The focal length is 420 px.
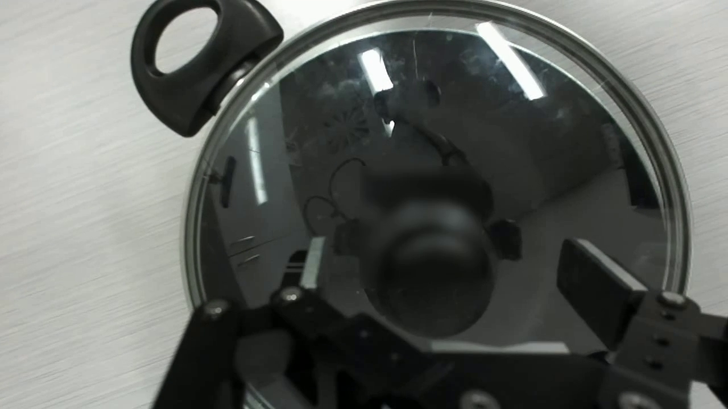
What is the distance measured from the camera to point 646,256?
20.8cm

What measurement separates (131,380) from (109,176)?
167 mm

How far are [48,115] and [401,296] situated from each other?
1.109 ft

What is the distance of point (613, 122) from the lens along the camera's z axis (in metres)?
0.199

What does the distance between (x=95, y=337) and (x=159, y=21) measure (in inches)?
10.36

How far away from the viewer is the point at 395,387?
79 mm

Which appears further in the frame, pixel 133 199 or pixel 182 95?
pixel 133 199

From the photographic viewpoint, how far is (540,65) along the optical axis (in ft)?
0.654

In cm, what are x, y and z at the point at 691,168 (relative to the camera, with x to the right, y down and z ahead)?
(24.2, -2.8, 31.0)

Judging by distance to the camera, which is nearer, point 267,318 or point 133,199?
point 267,318

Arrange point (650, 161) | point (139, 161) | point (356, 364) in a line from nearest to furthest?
point (356, 364)
point (650, 161)
point (139, 161)

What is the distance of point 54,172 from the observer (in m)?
0.338

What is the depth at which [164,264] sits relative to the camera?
0.336m

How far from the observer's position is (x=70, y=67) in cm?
33.4

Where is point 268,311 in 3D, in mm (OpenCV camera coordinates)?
(-27, 29, 115)

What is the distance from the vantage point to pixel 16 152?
34.0cm

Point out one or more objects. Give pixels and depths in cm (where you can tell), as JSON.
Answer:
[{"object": "knob", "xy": [431, 252], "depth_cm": 15.9}, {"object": "lid", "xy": [512, 192]}]

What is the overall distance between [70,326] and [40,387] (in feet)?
0.192
